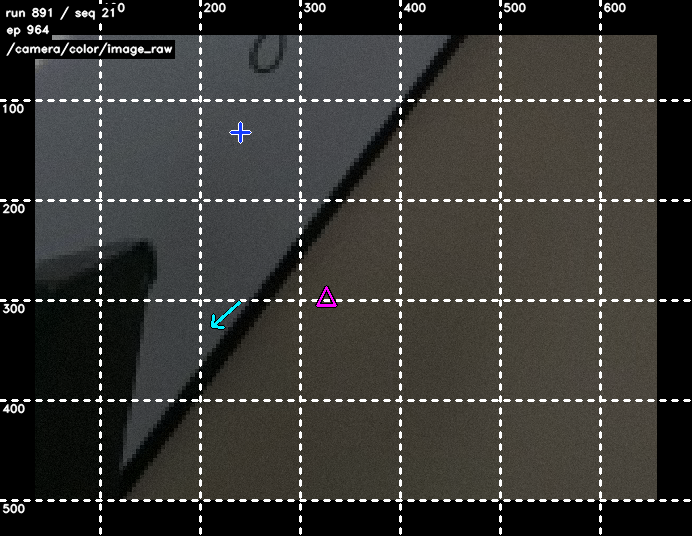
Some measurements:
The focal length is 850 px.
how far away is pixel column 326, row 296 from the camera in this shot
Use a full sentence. The distance from the camera to pixel column 326, row 296 comes out to 0.266 m.
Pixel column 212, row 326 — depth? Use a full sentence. From the viewpoint of this photo, pixel column 212, row 326 is 0.216 m away.
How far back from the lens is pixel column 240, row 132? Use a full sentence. The distance between the lens and pixel column 240, row 132 is 0.223 m.
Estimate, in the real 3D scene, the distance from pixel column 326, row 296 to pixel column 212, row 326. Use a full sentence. The actual distance between pixel column 326, row 296 and pixel column 212, row 326 is close to 0.058 m.
